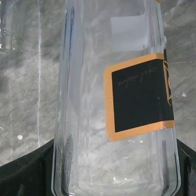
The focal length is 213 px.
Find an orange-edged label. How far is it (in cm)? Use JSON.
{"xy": [139, 97], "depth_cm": 10.8}
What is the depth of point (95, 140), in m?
0.107
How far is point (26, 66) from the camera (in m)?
0.272
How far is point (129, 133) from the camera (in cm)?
10.5
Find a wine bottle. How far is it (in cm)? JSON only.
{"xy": [112, 185], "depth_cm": 10.3}
